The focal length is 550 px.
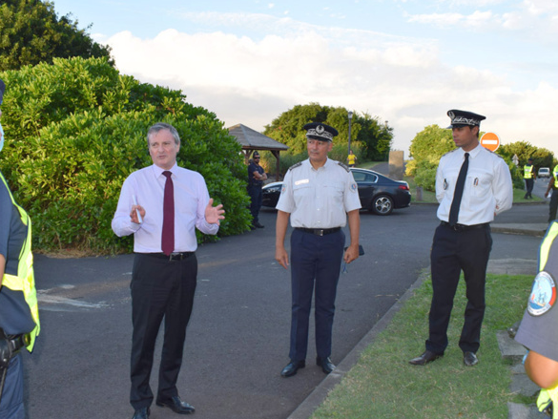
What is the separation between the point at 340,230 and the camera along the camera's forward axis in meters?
5.17

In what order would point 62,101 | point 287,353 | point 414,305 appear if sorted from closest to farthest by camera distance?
1. point 287,353
2. point 414,305
3. point 62,101

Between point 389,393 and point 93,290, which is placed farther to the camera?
point 93,290

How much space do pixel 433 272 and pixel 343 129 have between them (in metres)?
65.0

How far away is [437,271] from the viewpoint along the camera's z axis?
5.14 metres

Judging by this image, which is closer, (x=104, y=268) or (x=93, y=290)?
(x=93, y=290)

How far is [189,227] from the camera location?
13.5 ft

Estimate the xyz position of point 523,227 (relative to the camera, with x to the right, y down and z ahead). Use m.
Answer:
(6.50, 0.49, 14.82)

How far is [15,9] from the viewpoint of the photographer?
27297 millimetres

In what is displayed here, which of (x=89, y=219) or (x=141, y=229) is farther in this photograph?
(x=89, y=219)

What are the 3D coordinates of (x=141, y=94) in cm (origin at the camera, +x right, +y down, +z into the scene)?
(-333, -279, 1341)

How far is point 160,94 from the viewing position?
13603 millimetres

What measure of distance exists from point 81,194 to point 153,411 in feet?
25.2

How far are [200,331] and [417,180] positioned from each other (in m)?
27.9

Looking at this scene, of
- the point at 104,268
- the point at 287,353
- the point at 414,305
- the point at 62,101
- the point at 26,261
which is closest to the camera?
the point at 26,261

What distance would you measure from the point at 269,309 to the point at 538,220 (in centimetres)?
1380

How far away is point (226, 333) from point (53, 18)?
2762cm

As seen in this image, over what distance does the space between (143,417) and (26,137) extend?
9.44 m

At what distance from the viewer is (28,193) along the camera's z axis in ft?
36.7

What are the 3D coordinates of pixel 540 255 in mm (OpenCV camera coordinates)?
(723, 127, 1540)

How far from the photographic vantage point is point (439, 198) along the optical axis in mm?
5304

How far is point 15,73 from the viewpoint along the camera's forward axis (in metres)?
12.6

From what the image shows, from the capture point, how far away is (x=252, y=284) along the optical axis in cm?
844
